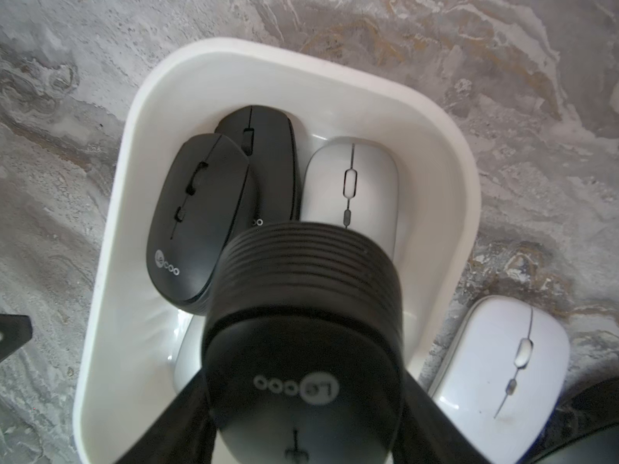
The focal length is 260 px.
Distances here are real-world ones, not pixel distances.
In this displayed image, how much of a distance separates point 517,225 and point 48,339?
1.240ft

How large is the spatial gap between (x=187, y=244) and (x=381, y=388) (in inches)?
4.18

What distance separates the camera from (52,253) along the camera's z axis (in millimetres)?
216

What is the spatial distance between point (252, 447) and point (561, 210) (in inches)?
7.76

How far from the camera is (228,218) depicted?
0.413ft

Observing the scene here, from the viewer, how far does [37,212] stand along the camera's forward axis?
214mm

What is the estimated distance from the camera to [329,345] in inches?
2.41

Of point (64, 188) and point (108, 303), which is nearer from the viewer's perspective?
point (108, 303)

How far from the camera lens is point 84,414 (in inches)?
5.68

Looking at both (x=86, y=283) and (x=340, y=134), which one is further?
(x=86, y=283)

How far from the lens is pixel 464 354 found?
6.04 inches

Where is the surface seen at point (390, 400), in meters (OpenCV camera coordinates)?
(0.021, 0.041, 0.069)

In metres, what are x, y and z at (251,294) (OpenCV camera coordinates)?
(-0.014, 0.014, 0.064)

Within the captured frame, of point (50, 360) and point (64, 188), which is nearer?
point (64, 188)

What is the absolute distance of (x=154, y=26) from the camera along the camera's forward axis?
181mm

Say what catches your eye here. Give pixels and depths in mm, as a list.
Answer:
- black mouse [301,385]: 64 mm

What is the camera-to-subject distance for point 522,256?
16.3 cm

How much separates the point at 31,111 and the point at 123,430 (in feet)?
0.788
